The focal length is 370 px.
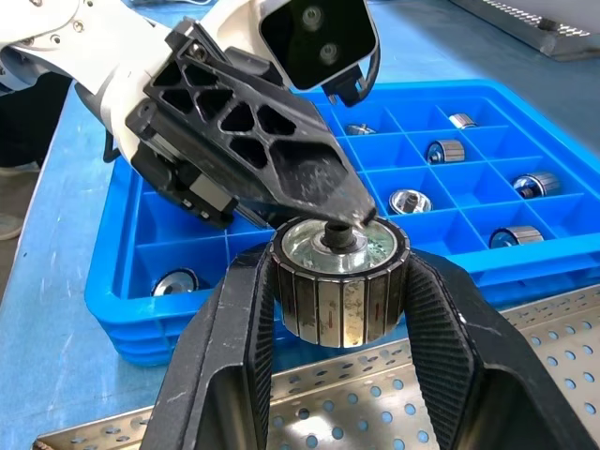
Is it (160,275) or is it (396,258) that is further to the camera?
(160,275)

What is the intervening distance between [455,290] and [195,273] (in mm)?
168

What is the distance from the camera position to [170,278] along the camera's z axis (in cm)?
21.3

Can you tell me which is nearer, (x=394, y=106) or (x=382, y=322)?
(x=382, y=322)

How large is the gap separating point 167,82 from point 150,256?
13.2 centimetres

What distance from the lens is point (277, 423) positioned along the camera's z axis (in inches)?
7.32

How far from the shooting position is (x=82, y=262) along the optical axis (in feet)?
0.79

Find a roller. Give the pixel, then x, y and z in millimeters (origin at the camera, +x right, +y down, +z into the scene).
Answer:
(339, 282), at (10, 13, 80)

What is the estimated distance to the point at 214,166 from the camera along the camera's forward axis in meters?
0.09

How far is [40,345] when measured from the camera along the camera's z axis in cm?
20.1

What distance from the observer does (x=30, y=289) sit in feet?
0.74

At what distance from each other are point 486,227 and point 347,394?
154mm

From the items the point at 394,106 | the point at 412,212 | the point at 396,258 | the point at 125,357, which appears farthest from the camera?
the point at 394,106

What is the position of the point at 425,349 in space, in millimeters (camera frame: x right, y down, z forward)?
(28, 27, 78)

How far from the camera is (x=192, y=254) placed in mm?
224

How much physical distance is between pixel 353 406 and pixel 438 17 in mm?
751

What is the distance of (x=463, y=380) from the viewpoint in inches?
2.38

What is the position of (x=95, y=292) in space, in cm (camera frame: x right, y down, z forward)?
(-9.3, 3.2, 17.1)
